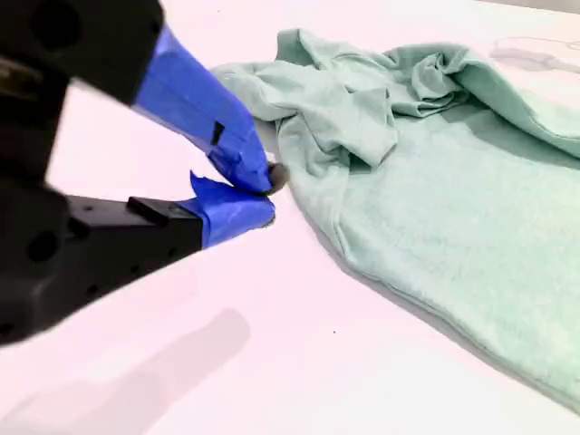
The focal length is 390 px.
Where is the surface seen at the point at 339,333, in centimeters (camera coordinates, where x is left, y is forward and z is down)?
(-1.3, 18.2, 6.4)

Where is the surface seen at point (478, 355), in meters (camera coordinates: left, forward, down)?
(-0.075, 0.179, 0.072)

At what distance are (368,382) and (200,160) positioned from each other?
0.646 feet

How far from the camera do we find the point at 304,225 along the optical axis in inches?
9.41

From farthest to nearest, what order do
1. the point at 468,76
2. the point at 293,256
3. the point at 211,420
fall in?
1. the point at 468,76
2. the point at 293,256
3. the point at 211,420

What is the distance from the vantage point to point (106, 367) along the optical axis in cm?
16.5

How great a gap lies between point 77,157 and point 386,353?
25.2 cm

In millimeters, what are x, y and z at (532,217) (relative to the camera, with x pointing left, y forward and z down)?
(-133, 237, 5)

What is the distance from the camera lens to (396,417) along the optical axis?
155 mm

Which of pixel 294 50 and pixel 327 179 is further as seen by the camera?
pixel 294 50

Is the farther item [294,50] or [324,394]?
[294,50]

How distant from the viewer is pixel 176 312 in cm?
18.7

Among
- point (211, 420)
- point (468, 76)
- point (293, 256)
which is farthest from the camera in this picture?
point (468, 76)

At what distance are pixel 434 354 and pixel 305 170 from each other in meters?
0.14

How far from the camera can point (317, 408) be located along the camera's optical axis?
15.5 cm

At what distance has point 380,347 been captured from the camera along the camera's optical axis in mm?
177

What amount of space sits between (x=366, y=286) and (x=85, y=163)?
0.21 m

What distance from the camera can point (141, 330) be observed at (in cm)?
17.9

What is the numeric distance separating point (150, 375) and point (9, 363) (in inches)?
2.30

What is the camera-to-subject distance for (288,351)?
0.17 m

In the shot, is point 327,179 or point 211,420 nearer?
point 211,420

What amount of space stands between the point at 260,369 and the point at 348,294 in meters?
0.06

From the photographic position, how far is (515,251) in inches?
8.72
